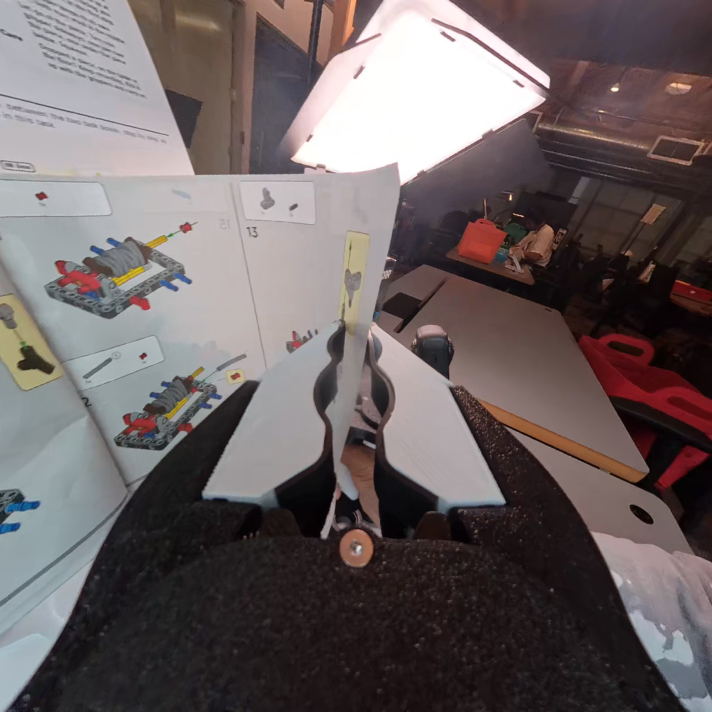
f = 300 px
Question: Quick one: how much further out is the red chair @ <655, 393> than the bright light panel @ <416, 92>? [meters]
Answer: 0.517 m.

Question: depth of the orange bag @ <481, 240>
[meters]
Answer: 2.534 m.

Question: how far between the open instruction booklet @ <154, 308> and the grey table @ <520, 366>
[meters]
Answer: 0.889 m.

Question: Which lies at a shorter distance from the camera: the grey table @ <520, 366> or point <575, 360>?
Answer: The grey table @ <520, 366>.

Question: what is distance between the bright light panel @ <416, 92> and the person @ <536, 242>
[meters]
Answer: 3.706 m.

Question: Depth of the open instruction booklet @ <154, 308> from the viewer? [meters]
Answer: 0.205 m.

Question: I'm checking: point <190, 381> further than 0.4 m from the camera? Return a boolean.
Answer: False

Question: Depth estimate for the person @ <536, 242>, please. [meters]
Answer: 3.318 m.

